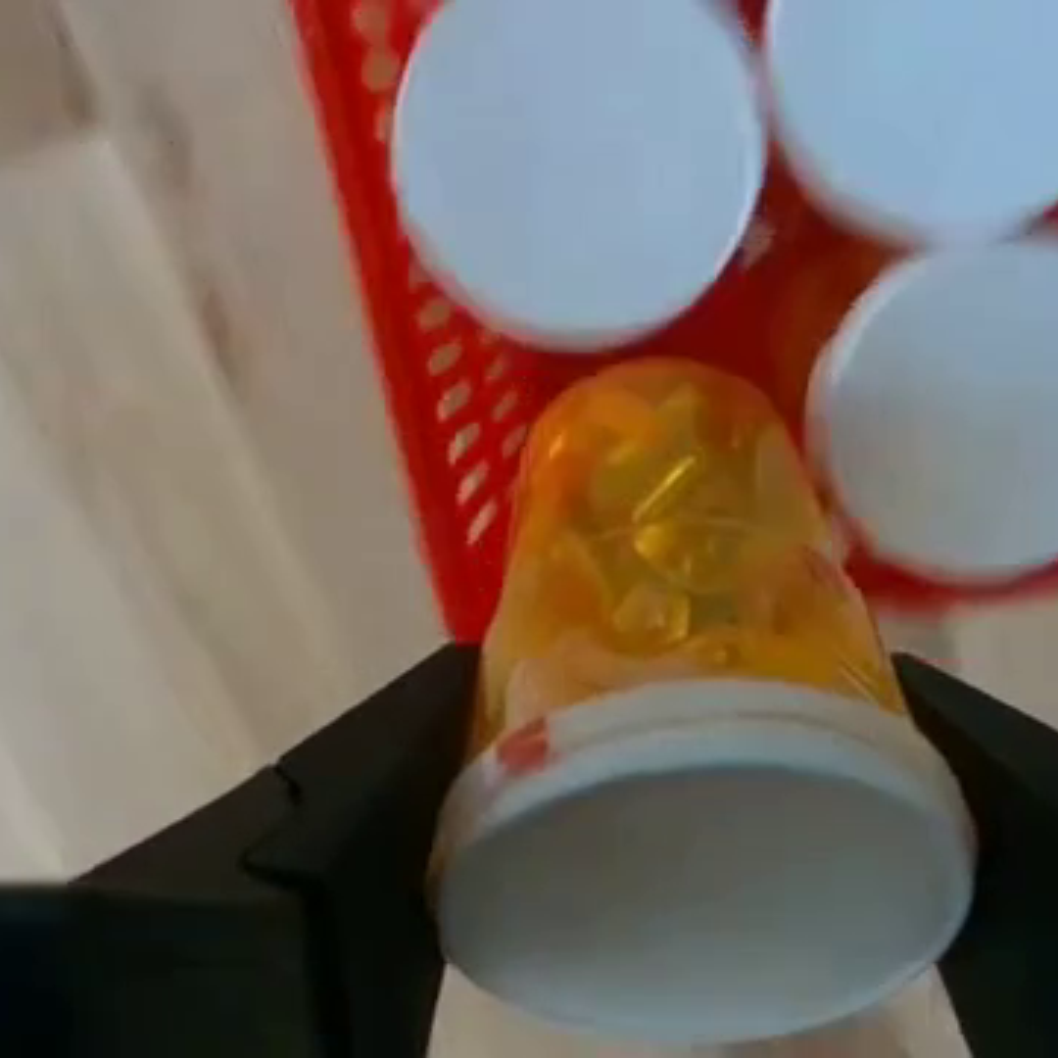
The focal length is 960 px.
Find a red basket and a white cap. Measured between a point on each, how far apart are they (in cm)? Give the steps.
Red basket: at (468, 383), depth ≈ 13.7 cm
White cap: at (580, 133), depth ≈ 11.3 cm
Gap across the image ≈ 3.1 cm
Depth gap = 13.7 − 11.3 = 2.4 cm
Straight-line distance = √(gap across the image² + depth gap²) = √(3.1² + 2.4²) = 3.9 cm
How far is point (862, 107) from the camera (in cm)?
11.0
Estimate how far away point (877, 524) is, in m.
0.125
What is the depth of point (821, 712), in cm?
7.2
